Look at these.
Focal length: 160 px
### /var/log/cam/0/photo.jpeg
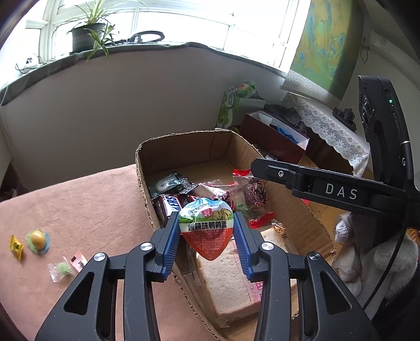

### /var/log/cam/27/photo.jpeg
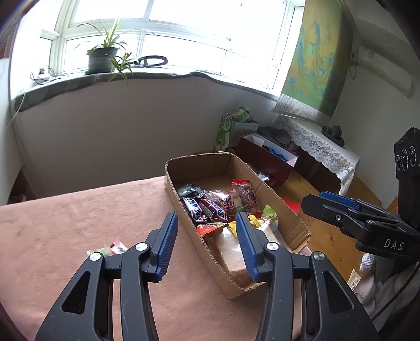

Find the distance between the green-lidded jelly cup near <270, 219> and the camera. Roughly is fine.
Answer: Approx. 26 centimetres.
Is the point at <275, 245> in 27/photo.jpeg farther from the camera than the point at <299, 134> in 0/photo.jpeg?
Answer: No.
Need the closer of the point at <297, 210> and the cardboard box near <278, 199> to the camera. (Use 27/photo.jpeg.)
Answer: The cardboard box near <278, 199>.
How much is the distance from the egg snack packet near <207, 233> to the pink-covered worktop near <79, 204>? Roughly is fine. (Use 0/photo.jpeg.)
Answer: Approx. 20 centimetres.
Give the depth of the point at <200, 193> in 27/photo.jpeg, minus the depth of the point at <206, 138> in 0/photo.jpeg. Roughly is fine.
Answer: 5 centimetres.
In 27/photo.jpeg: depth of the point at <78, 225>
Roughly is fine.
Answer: Approx. 20 centimetres.
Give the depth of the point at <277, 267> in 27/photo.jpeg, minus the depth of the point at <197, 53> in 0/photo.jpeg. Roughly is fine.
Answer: -46 centimetres.
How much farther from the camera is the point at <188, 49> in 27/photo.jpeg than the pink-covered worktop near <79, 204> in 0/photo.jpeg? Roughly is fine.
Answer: 97 centimetres.
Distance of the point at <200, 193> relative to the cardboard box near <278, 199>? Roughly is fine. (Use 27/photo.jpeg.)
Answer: Approx. 15 centimetres.
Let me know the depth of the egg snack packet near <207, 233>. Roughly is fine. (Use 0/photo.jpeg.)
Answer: Approx. 11 centimetres.
